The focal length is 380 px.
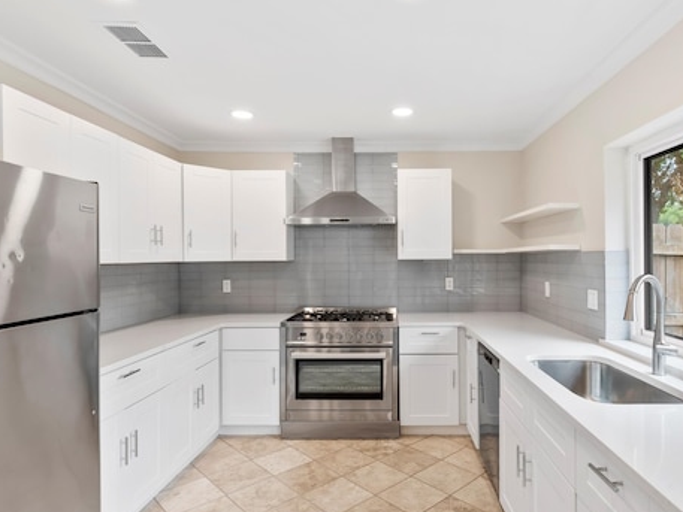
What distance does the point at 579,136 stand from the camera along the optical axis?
229cm

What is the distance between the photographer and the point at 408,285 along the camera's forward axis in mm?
3528

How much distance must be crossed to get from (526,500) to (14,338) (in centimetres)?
204

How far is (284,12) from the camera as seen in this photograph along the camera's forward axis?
1.68 m

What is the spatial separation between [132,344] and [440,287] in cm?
240

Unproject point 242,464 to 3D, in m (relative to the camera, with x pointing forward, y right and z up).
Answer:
(2.71, -0.64, -1.42)

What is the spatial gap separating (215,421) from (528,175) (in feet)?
10.8

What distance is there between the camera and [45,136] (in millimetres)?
1946

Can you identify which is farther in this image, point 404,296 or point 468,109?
point 404,296

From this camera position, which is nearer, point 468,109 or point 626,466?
point 626,466

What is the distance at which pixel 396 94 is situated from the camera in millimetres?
2465

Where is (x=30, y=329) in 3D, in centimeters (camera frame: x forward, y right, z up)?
(140, -101, -24)

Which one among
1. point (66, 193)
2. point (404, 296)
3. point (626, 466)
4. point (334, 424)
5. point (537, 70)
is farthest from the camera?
point (404, 296)

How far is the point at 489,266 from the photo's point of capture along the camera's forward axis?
11.3 feet

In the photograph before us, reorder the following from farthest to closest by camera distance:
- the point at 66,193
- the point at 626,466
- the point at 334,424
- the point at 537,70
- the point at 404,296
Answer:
the point at 404,296, the point at 334,424, the point at 537,70, the point at 66,193, the point at 626,466

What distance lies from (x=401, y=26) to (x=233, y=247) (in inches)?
88.8

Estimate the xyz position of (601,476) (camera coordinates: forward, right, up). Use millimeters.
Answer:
(1018, 747, -632)

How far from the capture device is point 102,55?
7.14 feet

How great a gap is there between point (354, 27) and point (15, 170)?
139cm

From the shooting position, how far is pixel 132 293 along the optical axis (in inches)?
123

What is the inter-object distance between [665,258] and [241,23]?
236cm

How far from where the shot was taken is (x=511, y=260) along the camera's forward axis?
11.2 feet
